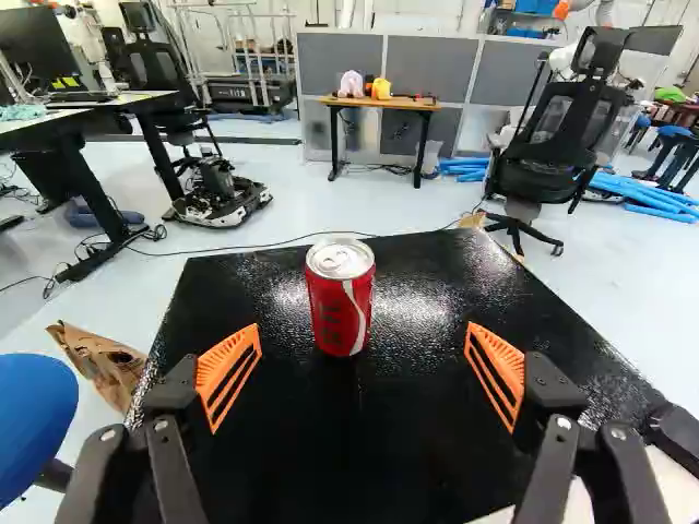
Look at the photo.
[request] Before I do anything, I need to know how wide the red drink can is. Tell me briefly.
[reply] Looks like 0.05 m.
[request] I want to know how far the black office chair is from the small wooden table. Tell me briefly.
[reply] Close to 1.39 m.
[request] which one is more distant the black office chair or the small wooden table
Tell me briefly.
[reply] It's the small wooden table.
[request] Give me the range from the camera to the red drink can. Tell me briefly.
[reply] Its depth is about 0.21 m.
